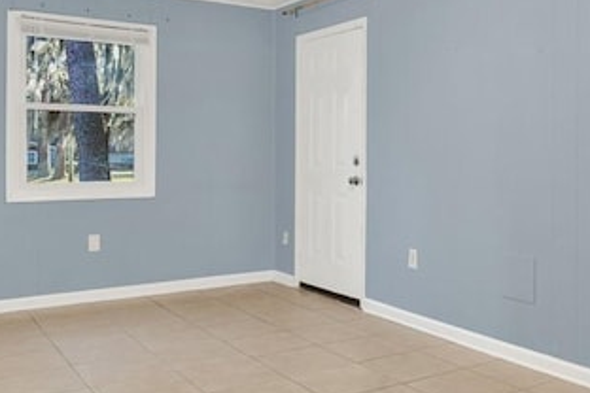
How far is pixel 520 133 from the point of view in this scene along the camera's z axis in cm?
349

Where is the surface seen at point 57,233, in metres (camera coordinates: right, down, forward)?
(-1.66, 0.25, 5.35)

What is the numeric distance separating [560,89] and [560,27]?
31 cm

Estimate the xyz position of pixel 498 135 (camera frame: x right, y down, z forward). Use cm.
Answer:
(111, -33, 365)

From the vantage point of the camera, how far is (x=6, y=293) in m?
5.22

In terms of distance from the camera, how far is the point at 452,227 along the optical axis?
4013 millimetres

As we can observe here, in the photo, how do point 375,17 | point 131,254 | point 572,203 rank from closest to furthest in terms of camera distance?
1. point 572,203
2. point 375,17
3. point 131,254

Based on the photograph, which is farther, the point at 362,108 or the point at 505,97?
the point at 362,108

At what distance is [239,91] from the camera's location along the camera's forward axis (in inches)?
234

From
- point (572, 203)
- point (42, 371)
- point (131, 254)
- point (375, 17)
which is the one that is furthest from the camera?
point (131, 254)

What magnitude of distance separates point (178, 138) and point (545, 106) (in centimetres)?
323

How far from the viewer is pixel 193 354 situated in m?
4.01

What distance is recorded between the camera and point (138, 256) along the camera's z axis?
18.5 ft

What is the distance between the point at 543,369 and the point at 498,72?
1576mm

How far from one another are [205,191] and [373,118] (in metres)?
1.74

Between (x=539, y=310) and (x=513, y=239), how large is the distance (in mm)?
398

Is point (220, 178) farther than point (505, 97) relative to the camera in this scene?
Yes

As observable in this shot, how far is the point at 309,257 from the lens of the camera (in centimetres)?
564

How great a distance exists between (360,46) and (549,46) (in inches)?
71.6

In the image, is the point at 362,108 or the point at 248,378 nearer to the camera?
the point at 248,378

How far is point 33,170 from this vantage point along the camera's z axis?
531cm

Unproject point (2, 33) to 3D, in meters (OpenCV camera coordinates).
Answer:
(-1.96, -1.13, 5.08)

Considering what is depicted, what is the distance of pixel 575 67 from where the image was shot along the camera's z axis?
10.3 ft
